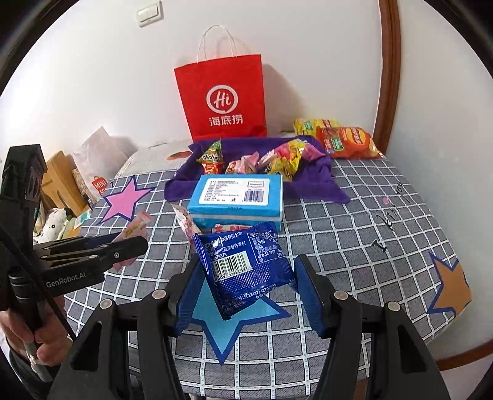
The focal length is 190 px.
> In the actual world, the light blue box near (221, 199) is how far from the red bag near (221, 92) in cm? Roughly is fine. Digits only.
31
> In the actual world, the grid-patterned grey quilt near (372, 245) is how far from the purple cloth near (312, 182) in cm? Roughly is fine. Digits only.
16
> The light blue box: how long in cm? Roughly is fine. Digits only.
15
> Let me know the depth of the light blue box. Give it in cm. Roughly is fine. Digits only.
31
